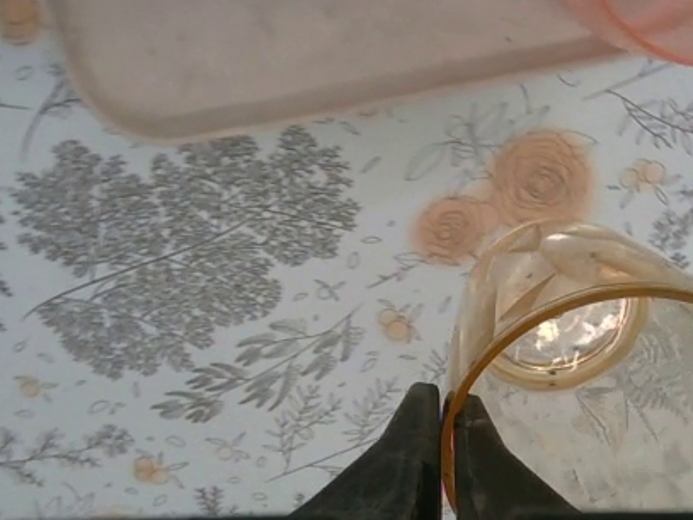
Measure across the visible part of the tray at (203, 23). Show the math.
Physical size ≈ 20.1 cm
Opposite edges: (51, 24), (578, 24)
Size in pixels = 578 - 51 = 527 px
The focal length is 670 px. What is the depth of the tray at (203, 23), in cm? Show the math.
Distance from the camera = focal length × physical size / size in pixels = 670 × 20.1 / 527 = 25.6 cm
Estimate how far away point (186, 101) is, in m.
0.263
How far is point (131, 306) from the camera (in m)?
0.297
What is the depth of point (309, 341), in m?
0.305
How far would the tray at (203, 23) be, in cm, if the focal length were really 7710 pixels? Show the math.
Distance from the camera = focal length × physical size / size in pixels = 7710 × 20.1 / 527 = 294.1 cm
